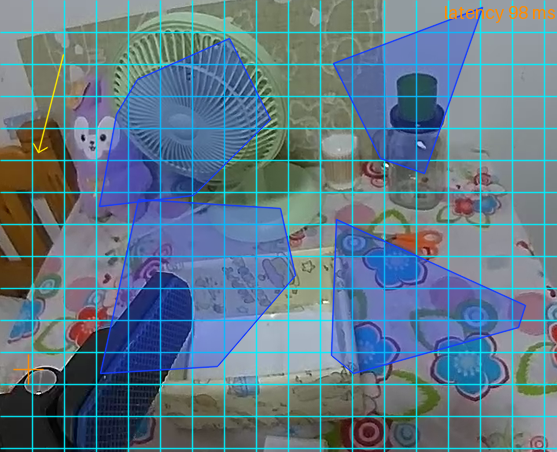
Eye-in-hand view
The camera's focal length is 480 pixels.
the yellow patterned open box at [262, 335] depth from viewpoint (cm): 53.7
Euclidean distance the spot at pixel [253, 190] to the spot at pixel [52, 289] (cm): 33.8
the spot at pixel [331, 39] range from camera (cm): 65.2
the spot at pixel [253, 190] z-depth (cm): 69.1
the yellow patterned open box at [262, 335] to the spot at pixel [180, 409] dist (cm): 14.3
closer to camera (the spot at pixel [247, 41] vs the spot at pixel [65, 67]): spot at pixel [247, 41]
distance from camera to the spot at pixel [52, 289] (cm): 65.6
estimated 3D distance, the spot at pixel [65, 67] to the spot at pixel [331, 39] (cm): 43.3
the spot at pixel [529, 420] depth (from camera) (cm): 39.8
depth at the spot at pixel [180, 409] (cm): 42.7
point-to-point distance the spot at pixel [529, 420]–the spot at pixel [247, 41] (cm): 46.8
